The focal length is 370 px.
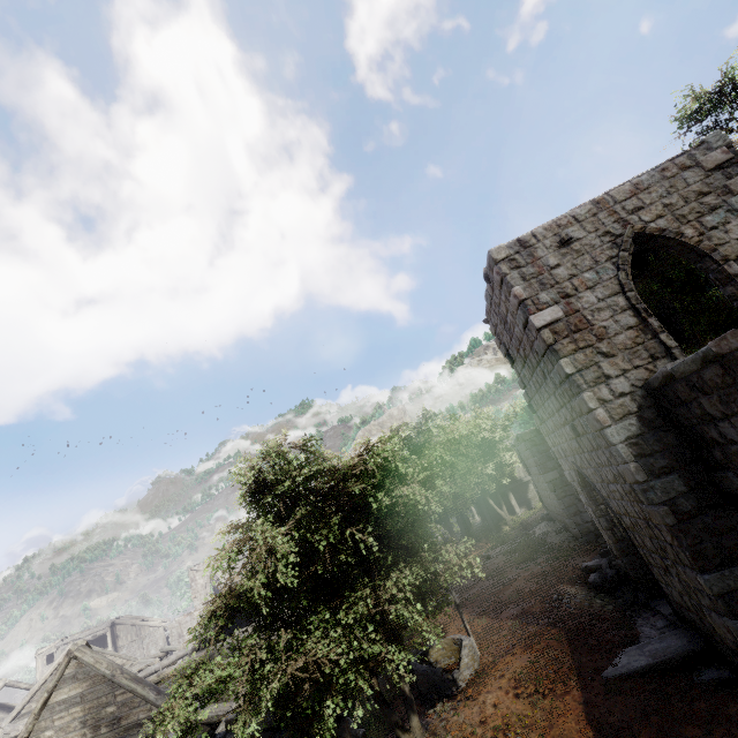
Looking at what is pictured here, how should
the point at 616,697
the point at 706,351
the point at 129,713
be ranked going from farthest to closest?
the point at 129,713
the point at 616,697
the point at 706,351

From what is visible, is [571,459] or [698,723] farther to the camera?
[571,459]

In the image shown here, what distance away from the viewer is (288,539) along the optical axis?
20.9ft

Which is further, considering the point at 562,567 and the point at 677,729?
the point at 562,567

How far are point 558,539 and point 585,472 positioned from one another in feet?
29.7

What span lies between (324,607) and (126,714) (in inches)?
434

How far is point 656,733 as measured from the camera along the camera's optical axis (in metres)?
6.66

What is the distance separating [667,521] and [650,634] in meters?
4.40

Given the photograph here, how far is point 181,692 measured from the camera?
5.77m

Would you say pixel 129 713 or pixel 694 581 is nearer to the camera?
pixel 694 581

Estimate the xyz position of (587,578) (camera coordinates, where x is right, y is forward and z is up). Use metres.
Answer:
(7.96, 13.45, -7.63)

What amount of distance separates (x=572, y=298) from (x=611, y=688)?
8.49 metres

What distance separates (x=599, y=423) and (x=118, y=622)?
2404 inches

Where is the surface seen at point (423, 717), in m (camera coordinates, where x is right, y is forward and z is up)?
(1.43, 9.61, -9.08)

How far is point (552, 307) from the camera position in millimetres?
8680

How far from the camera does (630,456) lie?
24.5ft

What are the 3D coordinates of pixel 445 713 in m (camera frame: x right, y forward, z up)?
(1.83, 8.80, -8.21)

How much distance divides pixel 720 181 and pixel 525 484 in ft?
92.7

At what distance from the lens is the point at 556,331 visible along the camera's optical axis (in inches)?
337

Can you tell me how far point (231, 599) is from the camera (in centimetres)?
680

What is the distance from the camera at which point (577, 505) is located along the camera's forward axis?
16.6 m

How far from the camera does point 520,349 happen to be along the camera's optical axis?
11.0m

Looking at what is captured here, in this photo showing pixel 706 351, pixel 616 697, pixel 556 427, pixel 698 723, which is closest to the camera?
pixel 706 351
